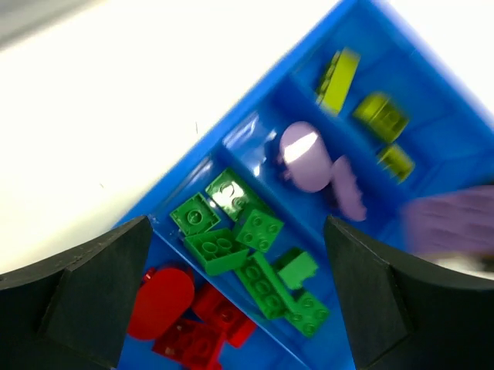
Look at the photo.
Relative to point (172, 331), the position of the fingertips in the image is higher.
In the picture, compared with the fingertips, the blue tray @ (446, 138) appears higher.
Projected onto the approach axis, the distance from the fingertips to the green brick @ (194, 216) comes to 7 cm.
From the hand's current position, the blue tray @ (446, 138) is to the right.
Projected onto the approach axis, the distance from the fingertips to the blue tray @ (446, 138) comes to 14 cm.
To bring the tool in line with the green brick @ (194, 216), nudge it left.
